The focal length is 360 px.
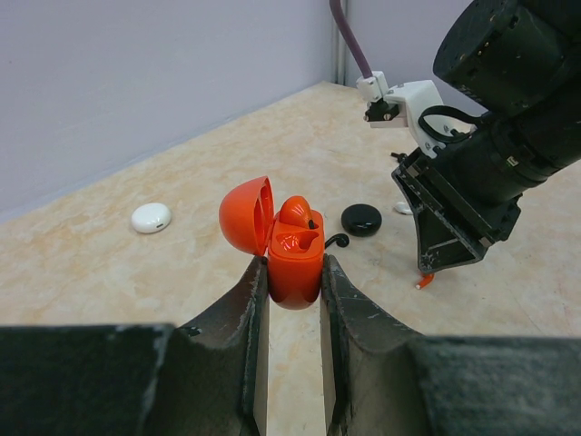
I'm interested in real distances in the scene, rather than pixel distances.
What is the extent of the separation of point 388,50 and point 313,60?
17.3cm

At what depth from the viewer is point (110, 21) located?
49.8cm

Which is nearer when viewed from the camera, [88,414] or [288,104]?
[88,414]

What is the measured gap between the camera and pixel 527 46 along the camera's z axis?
184mm

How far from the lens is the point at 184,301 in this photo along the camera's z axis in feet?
1.20

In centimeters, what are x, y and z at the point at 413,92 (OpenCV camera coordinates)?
(9.6, -10.2, 28.6)

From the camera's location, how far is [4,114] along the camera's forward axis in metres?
0.46

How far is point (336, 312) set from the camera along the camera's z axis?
92 millimetres

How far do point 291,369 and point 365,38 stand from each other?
767mm

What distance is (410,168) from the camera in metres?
0.28

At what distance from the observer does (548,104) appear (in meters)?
0.21

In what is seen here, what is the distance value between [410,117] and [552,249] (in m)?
0.25

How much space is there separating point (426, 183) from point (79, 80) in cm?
49.6

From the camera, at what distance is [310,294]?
4.92 inches

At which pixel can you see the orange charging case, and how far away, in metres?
(295,259), 0.118 metres

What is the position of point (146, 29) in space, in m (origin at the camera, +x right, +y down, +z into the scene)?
(-0.228, -0.290, 0.538)

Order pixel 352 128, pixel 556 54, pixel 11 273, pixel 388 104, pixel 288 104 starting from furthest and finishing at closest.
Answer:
pixel 288 104, pixel 352 128, pixel 11 273, pixel 388 104, pixel 556 54

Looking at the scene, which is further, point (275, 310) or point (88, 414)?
point (275, 310)
